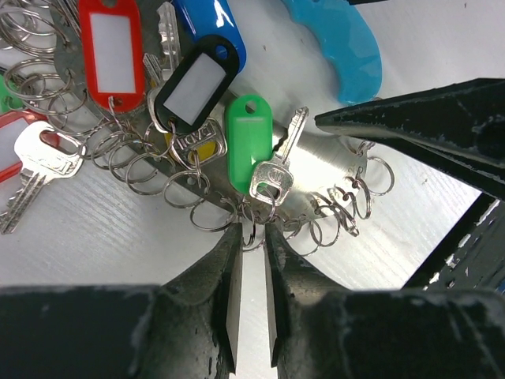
Input: Suppose you tipped the photo onto its side so its top edge faced right. Which of the green tag seen at (249, 120) or the blue handle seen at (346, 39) would sit nearer the left edge?
A) the green tag
B) the blue handle
Output: A)
Input: Counting objects from the left edge of the photo, would the blue handle be counted before the green tag seen at (249, 120)?
A) yes
B) no
Output: B)
Input: If the image is covered over from the top downward, is the blue handle hidden before the green tag seen at (249, 120)?
A) yes
B) no
Output: A)
Input: If the blue handle slid steadily leftward across the picture while the green tag seen at (249, 120) stayed put, would their side-to-side gap shrink at first?
A) no
B) yes
Output: B)
